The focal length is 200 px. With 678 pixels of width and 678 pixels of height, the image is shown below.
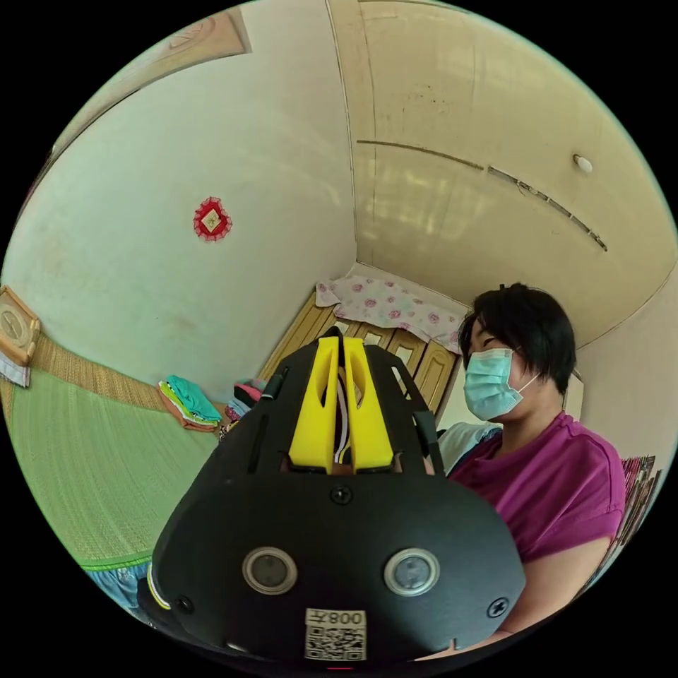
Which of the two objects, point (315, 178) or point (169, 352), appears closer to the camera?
point (169, 352)

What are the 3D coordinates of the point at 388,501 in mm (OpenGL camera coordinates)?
(13, -44, -45)

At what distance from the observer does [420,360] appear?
177.4 cm

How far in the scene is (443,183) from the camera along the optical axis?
1.301 m

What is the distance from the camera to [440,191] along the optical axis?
1380 millimetres

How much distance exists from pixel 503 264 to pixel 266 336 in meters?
2.574

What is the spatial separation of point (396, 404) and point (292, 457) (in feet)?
0.153

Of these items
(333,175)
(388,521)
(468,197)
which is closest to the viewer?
(388,521)

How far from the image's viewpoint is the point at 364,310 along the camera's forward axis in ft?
6.434

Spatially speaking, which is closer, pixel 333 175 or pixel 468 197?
pixel 468 197

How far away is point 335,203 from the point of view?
179.5 centimetres

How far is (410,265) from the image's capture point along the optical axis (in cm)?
238.2

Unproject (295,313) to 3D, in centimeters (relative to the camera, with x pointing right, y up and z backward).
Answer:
(-51.1, 36.0, -214.8)

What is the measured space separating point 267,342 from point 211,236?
116.3cm

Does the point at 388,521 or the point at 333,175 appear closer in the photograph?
the point at 388,521

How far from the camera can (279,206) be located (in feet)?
4.185

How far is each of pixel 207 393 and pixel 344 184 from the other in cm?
244.7

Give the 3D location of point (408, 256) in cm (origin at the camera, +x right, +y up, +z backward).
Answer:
(84.5, 112.8, -227.3)

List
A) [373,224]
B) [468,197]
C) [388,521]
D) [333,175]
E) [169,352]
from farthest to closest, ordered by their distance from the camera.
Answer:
1. [373,224]
2. [333,175]
3. [468,197]
4. [169,352]
5. [388,521]

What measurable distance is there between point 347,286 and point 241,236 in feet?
4.064

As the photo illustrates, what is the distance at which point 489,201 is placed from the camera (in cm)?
117.0

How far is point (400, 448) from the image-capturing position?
0.209 ft

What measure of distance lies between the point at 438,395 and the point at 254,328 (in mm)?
1785
